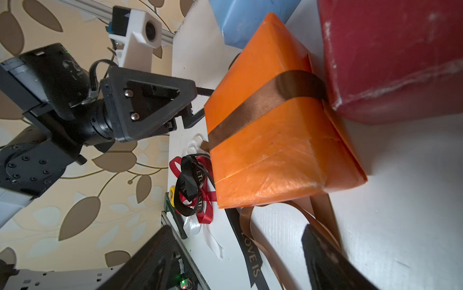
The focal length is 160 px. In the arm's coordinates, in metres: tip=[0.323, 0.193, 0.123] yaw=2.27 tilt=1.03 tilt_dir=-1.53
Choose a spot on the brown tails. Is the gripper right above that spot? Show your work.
Brown tails: at (259, 244)
Spot straight below the gripper: (327, 203)
Error right in the picture ≈ -0.096 m
Error up in the picture ≈ -0.074 m
Picture right, in the arm's axes = (cos(yaw), sin(yaw)) = (cos(2.27), sin(2.27)) = (-0.644, 0.765)
Picture up, in the arm's axes = (-sin(yaw), cos(yaw)) = (-0.765, -0.644)
Move = error right × picture right + error up × picture up = -0.096 × (-0.644, 0.765) + (-0.074) × (-0.765, -0.644) = (0.118, -0.026) m
Goal = tip + move = (0.323, 0.193) + (0.118, -0.026) = (0.441, 0.167) m
Distance to move = √(0.118² + (-0.026)²) = 0.121 m
Lined up (within 0.02 m)? 0.121 ≥ 0.02, so no
